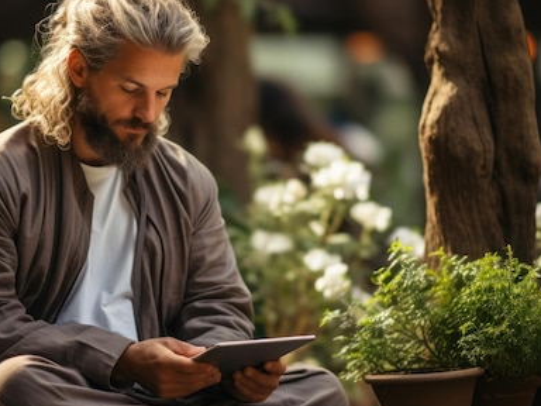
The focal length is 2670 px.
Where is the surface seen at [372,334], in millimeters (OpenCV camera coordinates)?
(261, 337, 6849)

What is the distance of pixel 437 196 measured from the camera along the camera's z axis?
7582 mm

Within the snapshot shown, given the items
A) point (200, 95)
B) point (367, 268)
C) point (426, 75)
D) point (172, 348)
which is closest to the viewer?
point (172, 348)

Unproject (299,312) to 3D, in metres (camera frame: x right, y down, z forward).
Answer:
(0.11, 0.42, 10.25)

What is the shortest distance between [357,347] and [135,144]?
0.78 m

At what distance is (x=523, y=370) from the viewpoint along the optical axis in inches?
267

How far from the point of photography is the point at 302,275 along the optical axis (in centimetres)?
1013

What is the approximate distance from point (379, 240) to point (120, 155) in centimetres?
567

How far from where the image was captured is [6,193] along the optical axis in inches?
263

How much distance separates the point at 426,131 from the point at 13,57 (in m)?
33.0

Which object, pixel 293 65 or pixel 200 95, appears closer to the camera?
pixel 200 95

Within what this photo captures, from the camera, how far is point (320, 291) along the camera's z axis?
30.3 feet

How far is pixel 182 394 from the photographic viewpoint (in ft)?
21.2

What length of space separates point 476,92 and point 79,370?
160cm

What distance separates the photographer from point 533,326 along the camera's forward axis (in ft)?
22.0

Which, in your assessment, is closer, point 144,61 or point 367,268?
point 144,61

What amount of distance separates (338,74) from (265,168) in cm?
2340

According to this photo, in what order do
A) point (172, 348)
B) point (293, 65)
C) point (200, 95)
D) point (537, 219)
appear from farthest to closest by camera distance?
1. point (293, 65)
2. point (200, 95)
3. point (537, 219)
4. point (172, 348)

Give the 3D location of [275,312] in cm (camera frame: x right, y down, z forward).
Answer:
(2, 42, 1023)

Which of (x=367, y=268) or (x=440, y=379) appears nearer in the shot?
(x=440, y=379)

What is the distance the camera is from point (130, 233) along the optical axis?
7.14 metres

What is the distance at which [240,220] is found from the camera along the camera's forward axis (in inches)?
418

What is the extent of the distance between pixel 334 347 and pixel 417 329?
3530 millimetres
